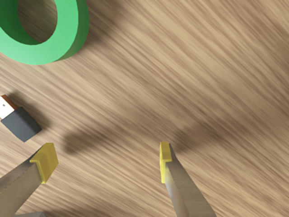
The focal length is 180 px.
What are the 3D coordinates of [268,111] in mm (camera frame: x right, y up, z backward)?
(88, -2, -127)

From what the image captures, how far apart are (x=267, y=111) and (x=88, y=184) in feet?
0.49

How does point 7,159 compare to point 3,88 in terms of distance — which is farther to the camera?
point 7,159

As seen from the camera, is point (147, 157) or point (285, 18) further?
point (147, 157)

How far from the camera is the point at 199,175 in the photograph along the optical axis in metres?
0.15

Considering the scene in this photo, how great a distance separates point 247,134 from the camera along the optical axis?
0.437 feet

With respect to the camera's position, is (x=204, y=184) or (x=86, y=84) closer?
(x=86, y=84)

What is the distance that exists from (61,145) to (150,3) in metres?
0.12

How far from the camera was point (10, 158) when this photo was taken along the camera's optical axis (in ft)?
0.46

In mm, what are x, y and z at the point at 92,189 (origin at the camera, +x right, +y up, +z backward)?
(-44, -69, -153)

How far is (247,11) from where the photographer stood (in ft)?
0.34

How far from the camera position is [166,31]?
0.11 meters

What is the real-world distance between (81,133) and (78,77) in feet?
0.14

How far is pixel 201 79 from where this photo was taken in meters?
0.12

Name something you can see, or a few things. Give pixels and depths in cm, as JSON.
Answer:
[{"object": "USB stick", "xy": [17, 120], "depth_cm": 12.1}]

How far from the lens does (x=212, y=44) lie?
0.11 m

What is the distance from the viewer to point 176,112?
0.417 ft

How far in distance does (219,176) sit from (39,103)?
14.9cm
